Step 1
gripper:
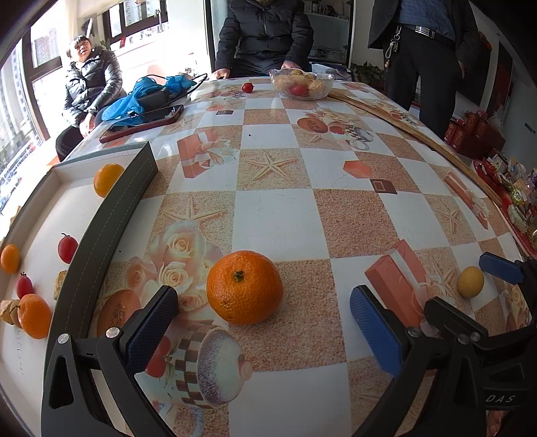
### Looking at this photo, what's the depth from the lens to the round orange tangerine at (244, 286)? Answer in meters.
0.088 m

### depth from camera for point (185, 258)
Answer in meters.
0.128 m

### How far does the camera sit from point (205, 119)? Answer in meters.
0.263 m

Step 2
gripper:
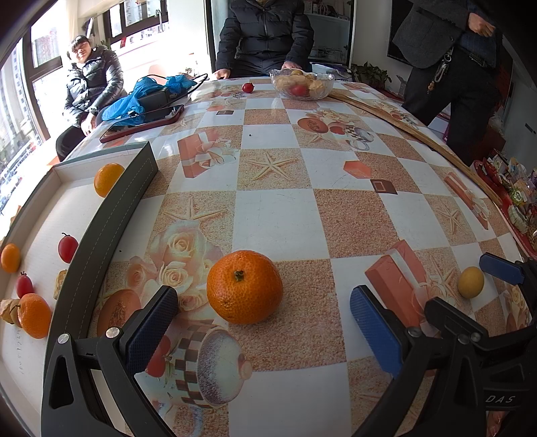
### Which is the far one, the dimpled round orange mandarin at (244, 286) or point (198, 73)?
Point (198, 73)

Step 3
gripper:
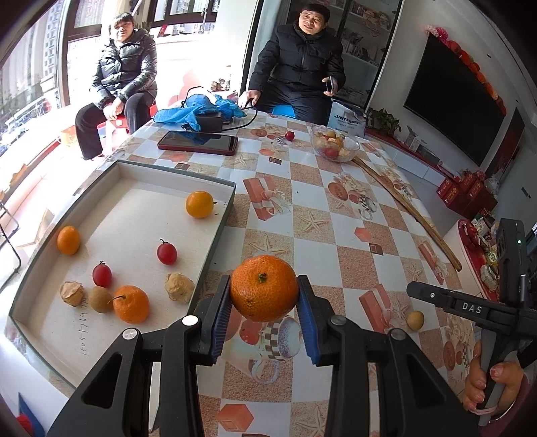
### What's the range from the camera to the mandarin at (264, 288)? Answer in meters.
0.098 m

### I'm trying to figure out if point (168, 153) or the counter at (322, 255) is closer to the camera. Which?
The counter at (322, 255)

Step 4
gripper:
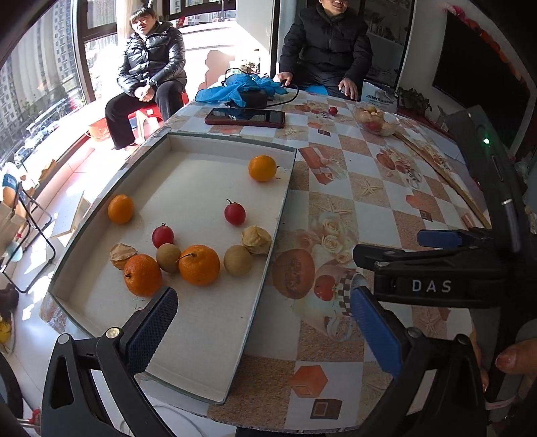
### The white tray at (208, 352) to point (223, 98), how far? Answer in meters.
0.498 m

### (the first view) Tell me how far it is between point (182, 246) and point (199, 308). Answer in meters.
0.046 m

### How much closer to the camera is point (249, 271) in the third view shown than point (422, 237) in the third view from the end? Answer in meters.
0.032 m

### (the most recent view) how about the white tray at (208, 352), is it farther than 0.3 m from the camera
Nope

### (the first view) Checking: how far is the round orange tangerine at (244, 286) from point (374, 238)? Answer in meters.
0.104 m

